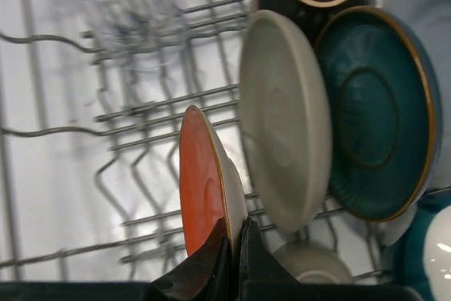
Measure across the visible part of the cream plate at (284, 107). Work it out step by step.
Real span ≈ 12.7 cm
Opposite edges: (278, 14), (292, 231)
Span in pixels = √((292 − 278)² + (231 − 14)²) = 217 px
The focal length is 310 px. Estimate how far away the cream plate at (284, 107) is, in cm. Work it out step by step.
Depth = focal length × real span ÷ span in pixels = 310 × 12.7 ÷ 217 = 18.1 cm
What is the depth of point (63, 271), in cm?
27.9
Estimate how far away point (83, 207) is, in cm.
28.5
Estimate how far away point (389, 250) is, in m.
0.243
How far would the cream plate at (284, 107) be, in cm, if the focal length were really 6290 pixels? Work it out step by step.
Depth = focal length × real span ÷ span in pixels = 6290 × 12.7 ÷ 217 = 368.1 cm
